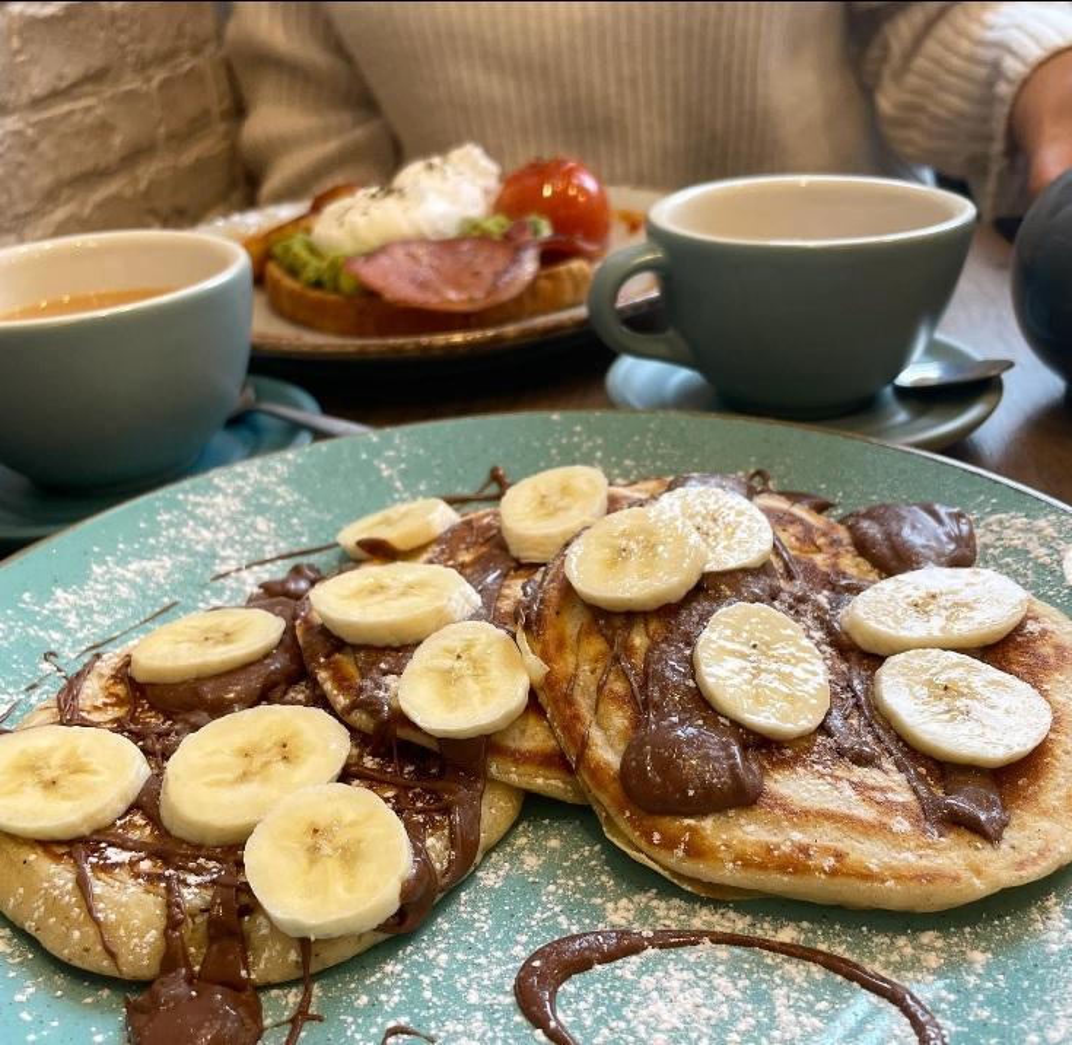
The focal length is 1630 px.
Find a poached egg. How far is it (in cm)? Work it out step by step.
Position in the image: (412, 203)
Edge pixels: (312, 241), (499, 171)
Size in pixels = √((499 - 312)² + (241 - 171)²) = 200 px
True size ≈ 8.5 cm
Distance from the camera = focal length · true size / size in pixels = 1630 · 8.5 / 200 = 69.3 cm
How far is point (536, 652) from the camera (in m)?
0.411
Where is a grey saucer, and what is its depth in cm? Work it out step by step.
Position in the image: (872, 420)
Edge pixels: (607, 385), (992, 411)
Size in pixels = √((992 - 607)² + (411 - 385)²) = 386 px
True size ≈ 13.0 cm
Distance from the camera = focal length · true size / size in pixels = 1630 · 13.0 / 386 = 54.9 cm
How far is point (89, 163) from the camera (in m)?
0.792
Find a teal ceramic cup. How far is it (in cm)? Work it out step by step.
Position in the image: (792, 286)
Edge pixels: (591, 312), (961, 263)
Size in pixels = √((961 - 591)² + (312 - 263)²) = 373 px
True size ≈ 12.4 cm
Distance from the camera = focal length · true size / size in pixels = 1630 · 12.4 / 373 = 54.2 cm
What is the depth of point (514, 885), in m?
0.389
